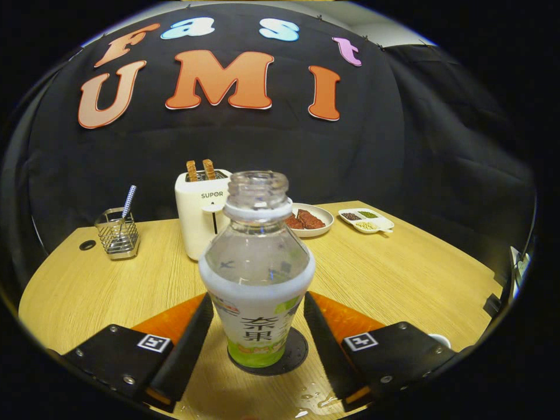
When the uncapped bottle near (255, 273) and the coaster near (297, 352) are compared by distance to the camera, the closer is the uncapped bottle.
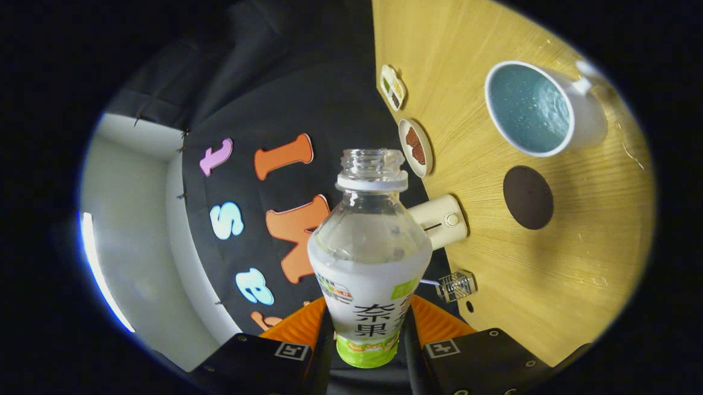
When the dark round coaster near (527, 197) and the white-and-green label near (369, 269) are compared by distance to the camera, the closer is the white-and-green label.
